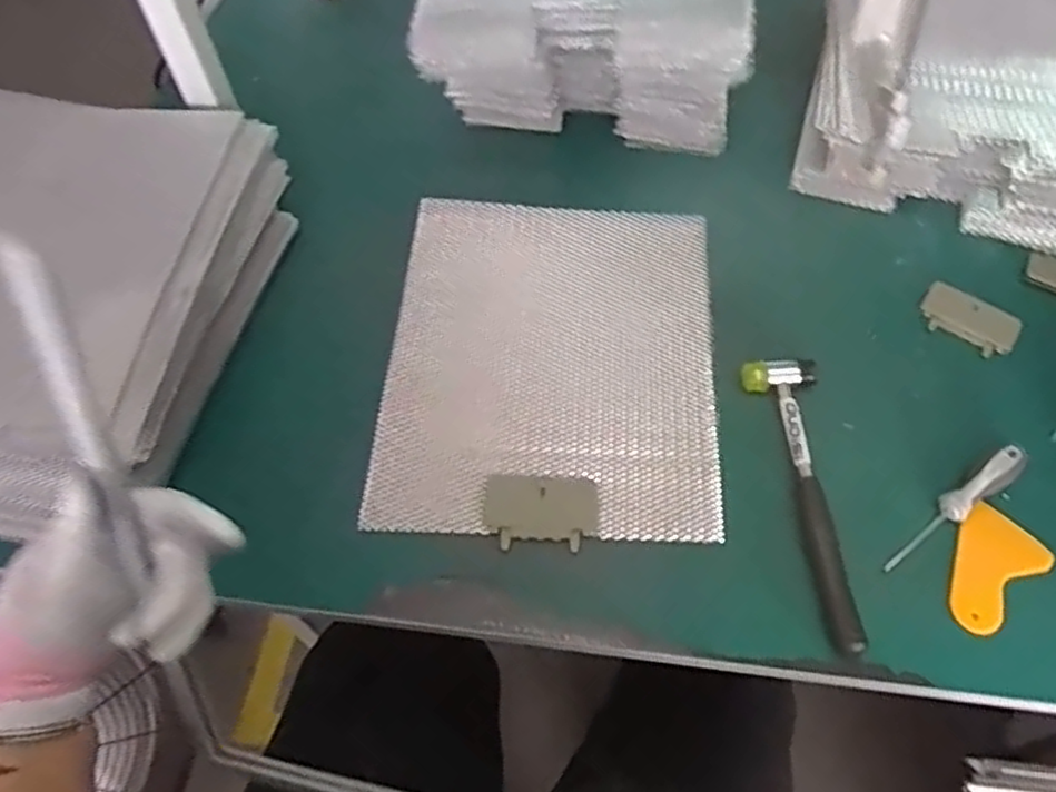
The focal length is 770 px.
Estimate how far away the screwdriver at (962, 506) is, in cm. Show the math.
Opposite edges: (883, 566), (1027, 454)
Actual size across the view: about 14.3 cm
Apparent size = sqrt((1027 - 883)^2 + (566 - 454)^2) = 182 px
Depth = focal length * actual size / apparent size = 770 * 14.3 / 182 = 60.5 cm
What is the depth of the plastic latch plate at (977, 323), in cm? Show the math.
Opposite edges: (923, 298), (1014, 345)
Actual size across the view: about 9.6 cm
Apparent size = sqrt((1014 - 923)^2 + (345 - 298)^2) = 102 px
Depth = focal length * actual size / apparent size = 770 * 9.6 / 102 = 72.5 cm
